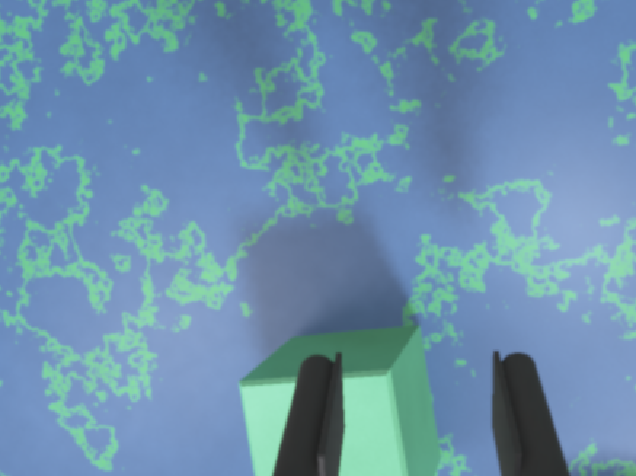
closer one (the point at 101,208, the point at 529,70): point at 529,70
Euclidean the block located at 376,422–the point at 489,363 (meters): 0.055
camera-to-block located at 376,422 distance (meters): 0.210
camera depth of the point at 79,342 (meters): 0.295
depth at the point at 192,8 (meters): 0.257
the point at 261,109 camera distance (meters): 0.255
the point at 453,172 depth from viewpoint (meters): 0.237
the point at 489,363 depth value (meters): 0.244
